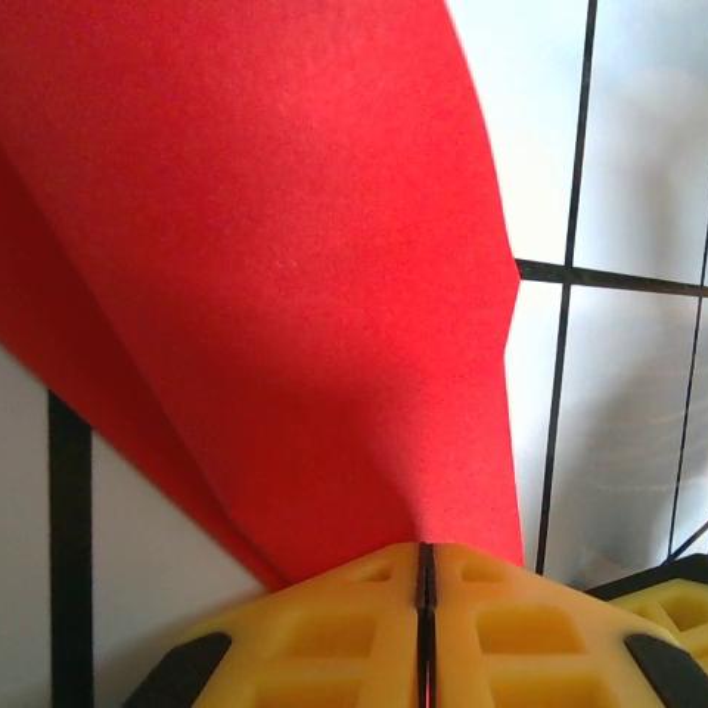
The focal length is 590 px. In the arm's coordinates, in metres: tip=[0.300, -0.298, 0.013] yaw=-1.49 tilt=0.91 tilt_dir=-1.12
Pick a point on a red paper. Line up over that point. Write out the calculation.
Red paper: at (270, 261)
Spot straight below the gripper: (398, 557)
Gap right in the picture ≈ -0.023 m
Gap up in the picture ≈ 0.049 m
Picture right, in the arm's axes = (cos(yaw), sin(yaw)) = (cos(-1.49), sin(-1.49)) = (0.081, -0.997)
Picture up, in the arm's axes = (-sin(yaw), cos(yaw)) = (0.997, 0.081)
Move = gap right × picture right + gap up × picture up = -0.023 × (0.081, -0.997) + 0.049 × (0.997, 0.081) = (0.047, 0.027) m
Goal = tip + move = (0.300, -0.298) + (0.047, 0.027) = (0.347, -0.271) m
Distance to move = √(0.047² + 0.027²) = 0.054 m
Lined up already (within 0.02 m)? 0.054 ≥ 0.02, so no
